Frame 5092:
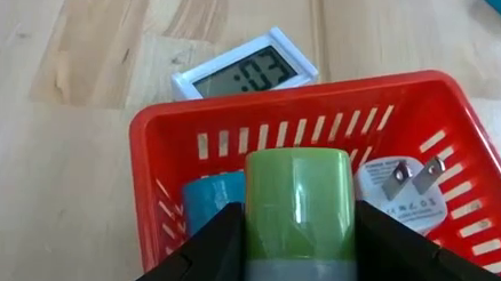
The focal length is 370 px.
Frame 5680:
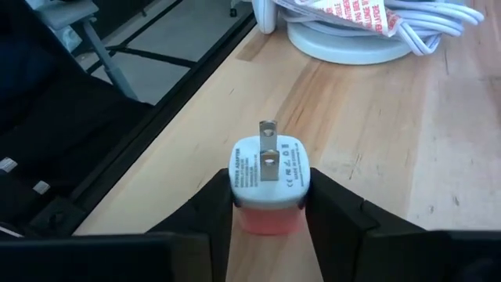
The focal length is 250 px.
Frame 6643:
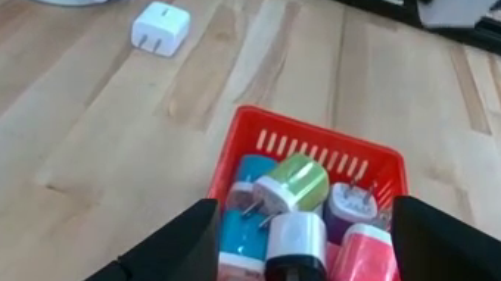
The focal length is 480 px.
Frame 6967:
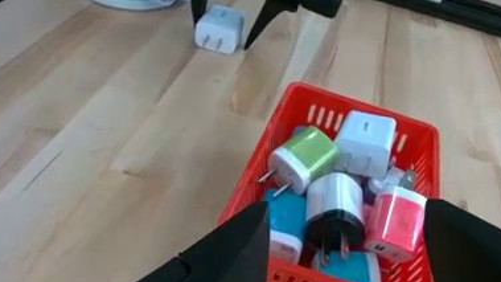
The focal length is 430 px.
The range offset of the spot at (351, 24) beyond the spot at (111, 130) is 19.2 centimeters.
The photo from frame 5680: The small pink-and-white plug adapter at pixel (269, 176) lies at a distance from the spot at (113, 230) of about 8.8 centimeters.
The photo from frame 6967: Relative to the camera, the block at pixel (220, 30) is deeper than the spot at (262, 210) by 32.4 centimeters.
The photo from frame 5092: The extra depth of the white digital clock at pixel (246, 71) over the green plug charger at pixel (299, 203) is 8.7 centimeters.
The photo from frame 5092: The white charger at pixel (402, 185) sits 12.1 centimeters from the camera.
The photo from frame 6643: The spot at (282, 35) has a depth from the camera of 51.7 centimeters.
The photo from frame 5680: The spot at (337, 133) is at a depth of 14.5 centimeters.
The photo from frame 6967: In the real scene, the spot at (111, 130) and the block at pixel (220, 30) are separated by 14.8 centimeters, point to point.
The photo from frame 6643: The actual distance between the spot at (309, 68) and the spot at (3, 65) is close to 27.1 centimeters.
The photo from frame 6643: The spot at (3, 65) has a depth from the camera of 37.4 centimeters.
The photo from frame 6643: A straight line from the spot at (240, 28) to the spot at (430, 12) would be 26.4 centimeters long.
